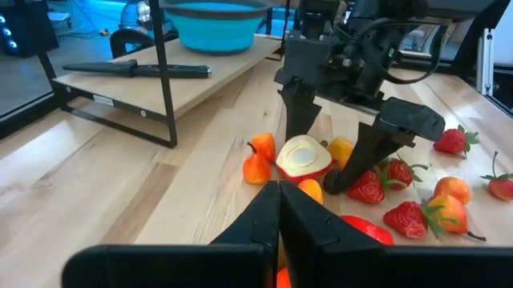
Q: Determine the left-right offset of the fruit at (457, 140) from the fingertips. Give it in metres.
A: Around 0.254 m to the right.
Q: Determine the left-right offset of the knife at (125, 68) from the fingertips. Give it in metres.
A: Around 0.205 m to the left.
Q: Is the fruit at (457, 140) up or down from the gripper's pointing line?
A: Move the gripper down.
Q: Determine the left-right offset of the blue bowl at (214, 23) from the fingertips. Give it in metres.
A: Around 0.084 m to the left.
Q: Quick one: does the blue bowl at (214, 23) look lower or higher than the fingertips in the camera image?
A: In the camera image, the blue bowl at (214, 23) appears higher than the fingertips.
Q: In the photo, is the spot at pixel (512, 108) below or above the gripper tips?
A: The spot at pixel (512, 108) appears above the gripper tips in the photo.
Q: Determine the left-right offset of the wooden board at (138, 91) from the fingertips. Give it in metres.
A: Around 0.171 m to the left.
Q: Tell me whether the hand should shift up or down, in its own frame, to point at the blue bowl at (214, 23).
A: Shift up.
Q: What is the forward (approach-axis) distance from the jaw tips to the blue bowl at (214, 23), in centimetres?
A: 37.1 cm in the pointing direction.
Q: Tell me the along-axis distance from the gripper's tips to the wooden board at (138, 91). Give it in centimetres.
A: Around 25.2 cm to go.
